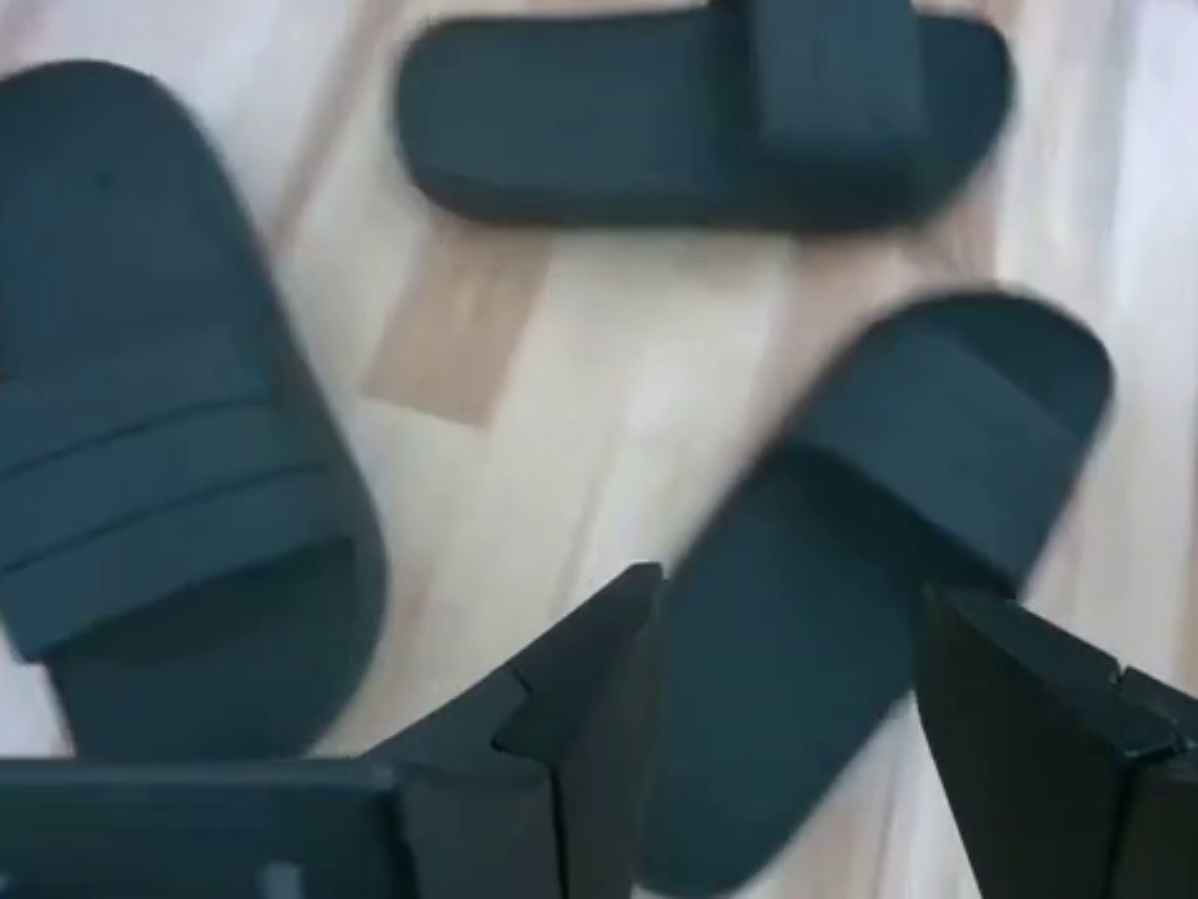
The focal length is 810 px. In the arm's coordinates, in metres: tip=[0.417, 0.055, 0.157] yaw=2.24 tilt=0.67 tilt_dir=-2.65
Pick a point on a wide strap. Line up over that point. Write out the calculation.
Wide strap: at (128, 473)
Where the gripper would land: (680, 649)
Gap right in the picture ≈ -0.148 m
Gap up in the picture ≈ 0.040 m
Picture right, in the arm's axes = (cos(yaw), sin(yaw)) = (cos(2.24), sin(2.24)) = (-0.620, 0.784)
Picture up, in the arm's axes = (-sin(yaw), cos(yaw)) = (-0.784, -0.620)
Move = gap right × picture right + gap up × picture up = -0.148 × (-0.620, 0.784) + 0.040 × (-0.784, -0.620) = (0.060, -0.141) m
Goal = tip + move = (0.417, 0.055) + (0.060, -0.141) = (0.477, -0.086) m
Distance to move = √(0.060² + (-0.141)²) = 0.153 m
Lined up before the move (within 0.02 m)? 0.153 ≥ 0.02, so no
